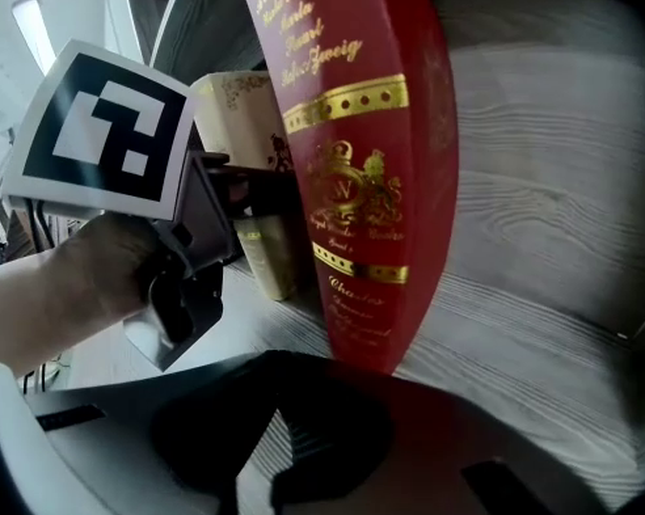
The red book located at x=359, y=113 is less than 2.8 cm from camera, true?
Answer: Nope
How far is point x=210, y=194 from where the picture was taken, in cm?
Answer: 9.5
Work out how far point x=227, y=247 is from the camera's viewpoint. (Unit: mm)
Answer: 108
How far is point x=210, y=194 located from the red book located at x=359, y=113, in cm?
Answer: 8.7
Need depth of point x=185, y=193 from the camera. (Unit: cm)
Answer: 8.6
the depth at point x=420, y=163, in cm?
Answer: 5.6
